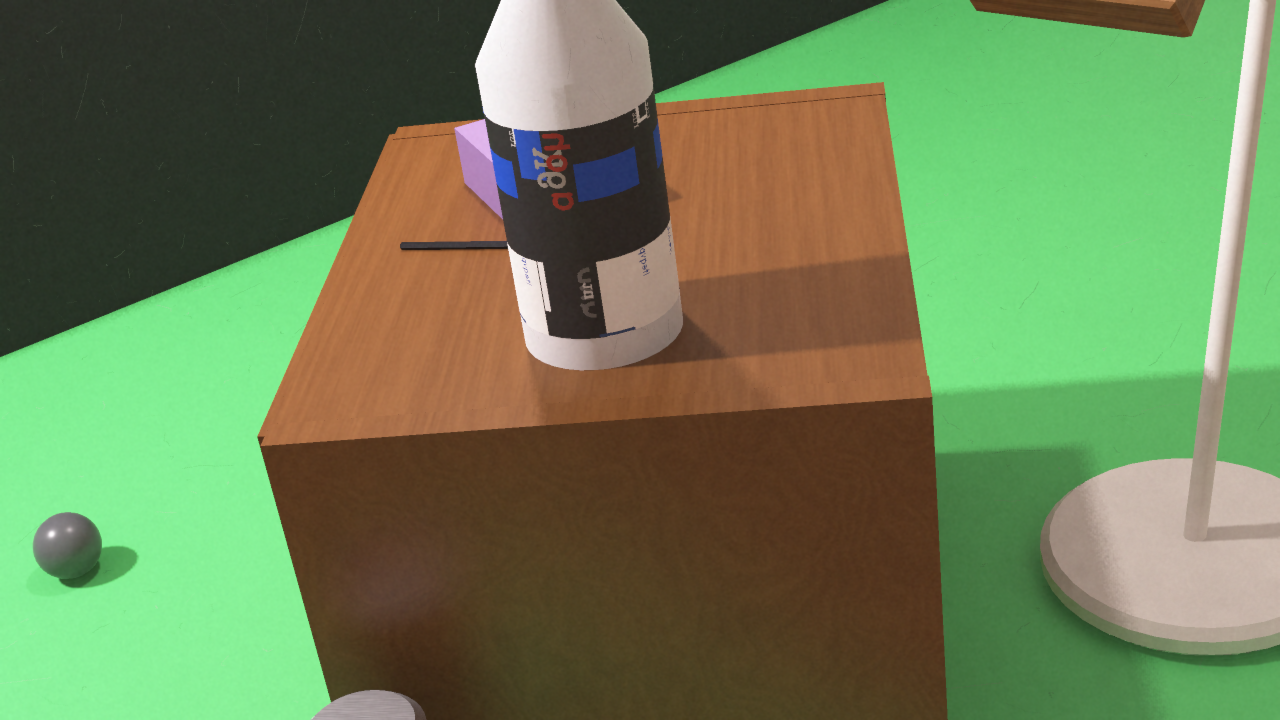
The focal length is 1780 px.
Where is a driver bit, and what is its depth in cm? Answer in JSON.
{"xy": [454, 245], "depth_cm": 84.4}
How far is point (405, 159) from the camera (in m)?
0.95
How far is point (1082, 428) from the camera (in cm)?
107.7
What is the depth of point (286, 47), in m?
1.38
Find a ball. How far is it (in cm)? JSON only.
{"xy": [67, 545], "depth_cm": 104.9}
